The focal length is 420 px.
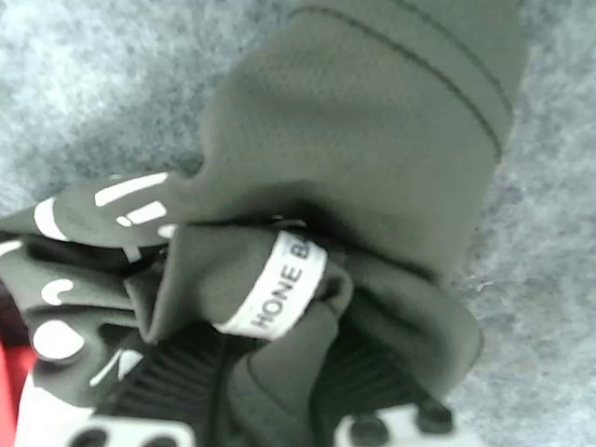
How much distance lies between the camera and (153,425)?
0.247 feet

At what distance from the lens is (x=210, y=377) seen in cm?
9.0

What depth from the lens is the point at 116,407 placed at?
8.0 centimetres

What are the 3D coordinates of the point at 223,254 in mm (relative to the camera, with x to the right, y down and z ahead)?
(-14, 7, 92)

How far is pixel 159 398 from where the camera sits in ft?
0.275

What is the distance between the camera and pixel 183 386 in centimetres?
8.7

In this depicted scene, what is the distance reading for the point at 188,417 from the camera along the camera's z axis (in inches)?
3.15

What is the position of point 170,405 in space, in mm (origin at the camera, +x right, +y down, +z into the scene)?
(-23, 36, 83)

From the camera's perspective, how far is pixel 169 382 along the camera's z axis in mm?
88

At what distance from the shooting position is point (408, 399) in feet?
0.276

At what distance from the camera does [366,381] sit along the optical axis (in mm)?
90
